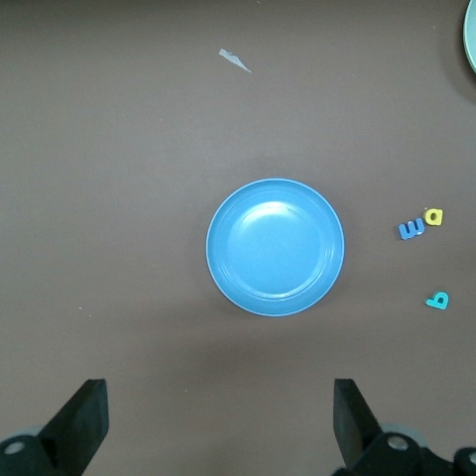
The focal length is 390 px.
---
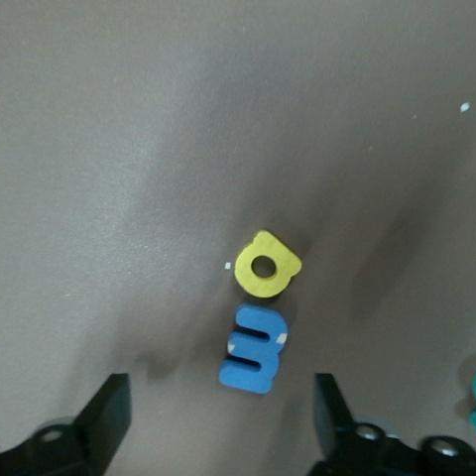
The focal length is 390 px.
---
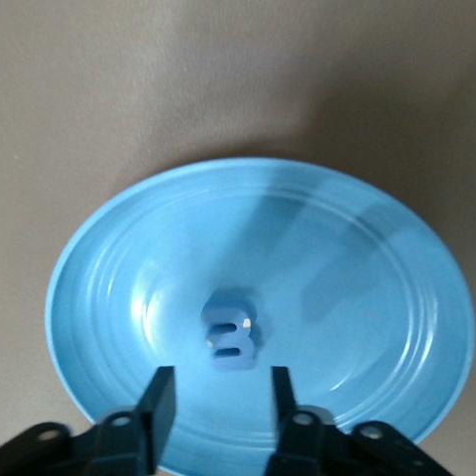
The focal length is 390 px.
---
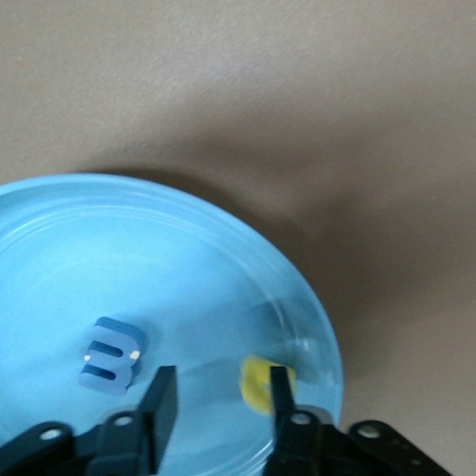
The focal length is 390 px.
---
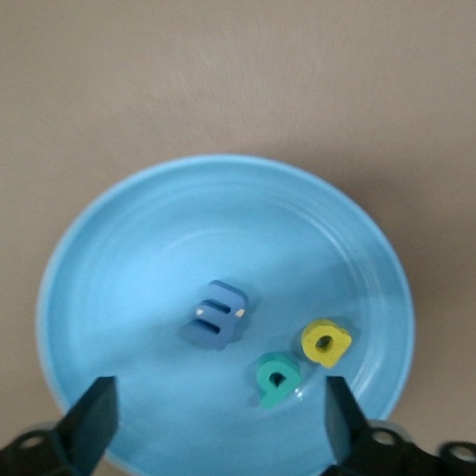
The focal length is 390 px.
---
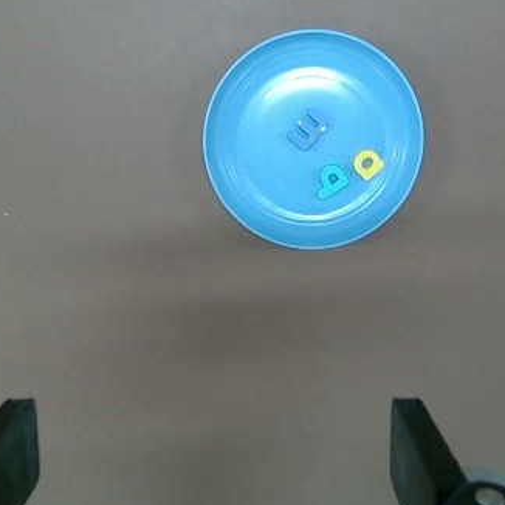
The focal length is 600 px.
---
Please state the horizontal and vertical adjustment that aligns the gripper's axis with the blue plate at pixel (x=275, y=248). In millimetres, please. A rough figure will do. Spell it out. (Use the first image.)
Fifty-two millimetres right, eighteen millimetres up

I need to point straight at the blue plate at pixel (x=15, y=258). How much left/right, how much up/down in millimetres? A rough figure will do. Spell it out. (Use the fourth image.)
Eighty-eight millimetres left, fifty-five millimetres up

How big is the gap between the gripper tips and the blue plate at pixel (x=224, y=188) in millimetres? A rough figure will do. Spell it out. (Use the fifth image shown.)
Ninety-five millimetres

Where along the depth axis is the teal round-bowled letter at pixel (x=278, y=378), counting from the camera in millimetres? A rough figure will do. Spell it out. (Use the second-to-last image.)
Two hundred twenty-seven millimetres

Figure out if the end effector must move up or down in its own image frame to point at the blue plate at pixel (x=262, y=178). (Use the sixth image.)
Up

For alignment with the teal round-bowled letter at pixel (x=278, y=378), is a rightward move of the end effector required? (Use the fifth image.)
Yes

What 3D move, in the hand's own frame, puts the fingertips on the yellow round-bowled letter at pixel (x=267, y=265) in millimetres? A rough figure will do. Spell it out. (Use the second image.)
Twenty millimetres right, fifty-one millimetres up, twelve millimetres forward

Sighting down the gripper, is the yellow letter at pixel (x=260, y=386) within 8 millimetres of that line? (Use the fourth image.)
No

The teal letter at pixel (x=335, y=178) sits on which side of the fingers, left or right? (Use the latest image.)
Right

